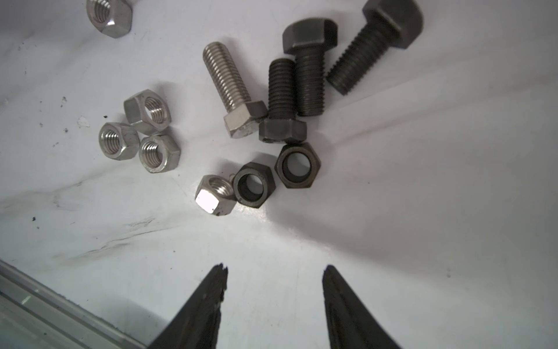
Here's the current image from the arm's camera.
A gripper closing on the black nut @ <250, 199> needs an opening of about 0.023 meters.
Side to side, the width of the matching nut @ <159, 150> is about 0.027 meters.
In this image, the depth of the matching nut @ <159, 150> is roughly 0.138 meters.
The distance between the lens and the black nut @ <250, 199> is 0.119 meters.
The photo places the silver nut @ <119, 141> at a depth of 0.137 meters.
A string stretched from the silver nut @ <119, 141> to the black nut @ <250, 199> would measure 0.102 meters.
